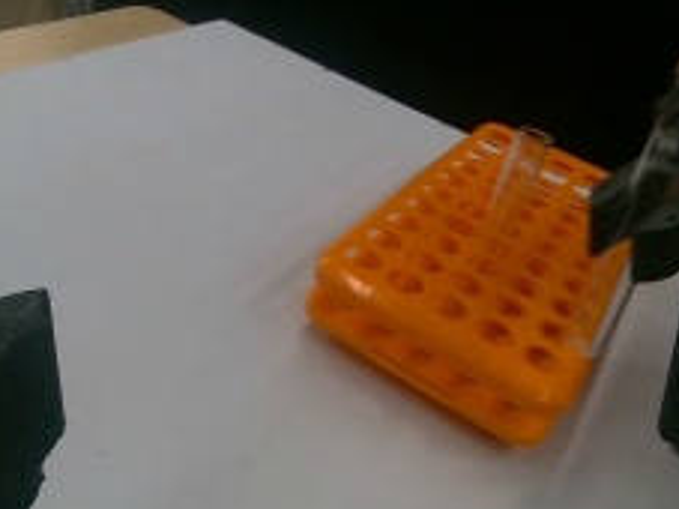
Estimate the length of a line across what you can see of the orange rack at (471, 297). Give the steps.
Physical size ≈ 12.3 cm
Edges: (384, 203), (604, 337)
Size in pixels = sqrt((604 - 384)^2 + (337 - 203)^2) = 258 px
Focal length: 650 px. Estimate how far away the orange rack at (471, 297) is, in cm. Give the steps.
Distance = focal length * physical size / size in pixels = 650 * 12.3 / 258 = 31.0 cm
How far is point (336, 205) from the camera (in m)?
0.422
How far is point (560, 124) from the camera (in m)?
1.035
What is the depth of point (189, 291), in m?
0.328
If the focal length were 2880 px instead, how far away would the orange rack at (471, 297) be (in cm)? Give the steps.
Distance = focal length * physical size / size in pixels = 2880 * 12.3 / 258 = 137.3 cm
